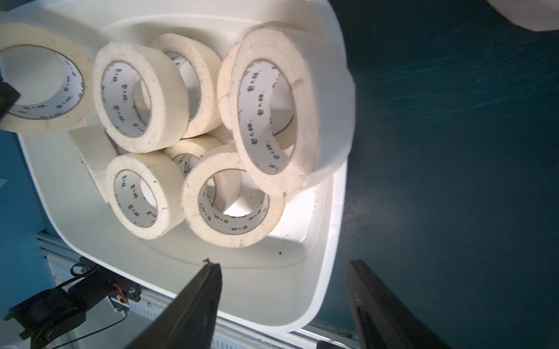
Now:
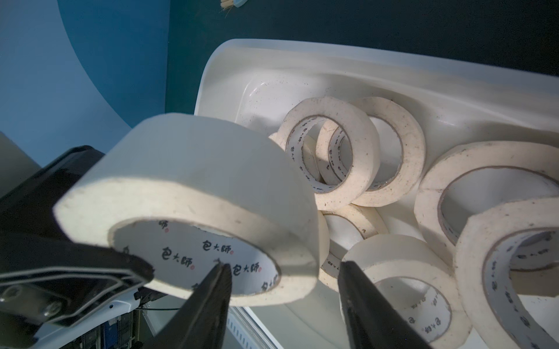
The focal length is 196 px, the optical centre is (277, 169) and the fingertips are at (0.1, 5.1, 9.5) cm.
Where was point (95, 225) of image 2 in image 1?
out of view
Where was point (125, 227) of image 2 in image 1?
out of view
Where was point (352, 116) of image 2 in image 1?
[132, 51]
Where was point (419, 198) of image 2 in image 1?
[220, 108]
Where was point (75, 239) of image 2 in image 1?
out of view
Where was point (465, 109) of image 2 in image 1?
[235, 24]
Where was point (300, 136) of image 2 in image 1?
[122, 94]
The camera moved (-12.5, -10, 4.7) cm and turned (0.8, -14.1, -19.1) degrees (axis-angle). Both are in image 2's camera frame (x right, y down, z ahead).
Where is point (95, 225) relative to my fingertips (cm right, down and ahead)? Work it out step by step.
In image 1: out of view, so can't triangulate
Estimated depth ~ 8.3 cm
Right of the camera ~ -7.7 cm
Down from the camera ~ 2.2 cm
From the fingertips = (right, down, depth) - fingertips = (-7.7, 2.2, 8.3) - (0.1, 5.1, 9.5) = (-7.8, -2.9, -1.2) cm
Would closing now pinch that exact spot? no
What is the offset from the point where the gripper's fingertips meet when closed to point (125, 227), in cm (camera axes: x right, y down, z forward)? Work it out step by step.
In image 1: out of view, so can't triangulate
Estimated depth ~ 9.8 cm
Right of the camera ~ -7.7 cm
Down from the camera ~ 2.7 cm
From the fingertips = (right, down, depth) - fingertips = (-7.7, 2.7, 9.8) - (0.1, 5.1, 9.5) = (-7.8, -2.4, 0.3) cm
Would closing now pinch that exact spot? no
